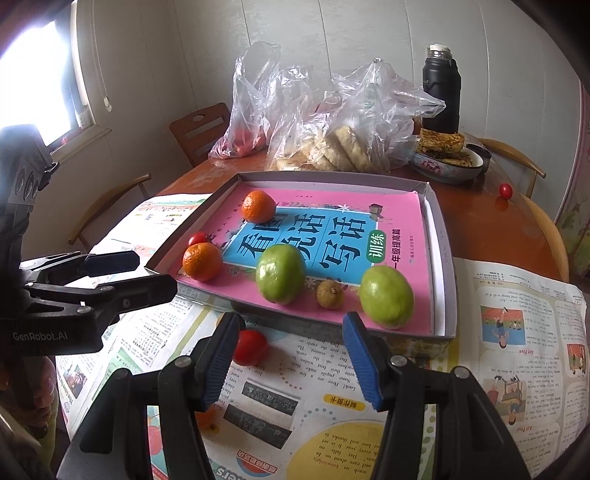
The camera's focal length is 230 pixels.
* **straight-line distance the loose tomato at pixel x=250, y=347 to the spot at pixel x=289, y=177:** 10.4 inches
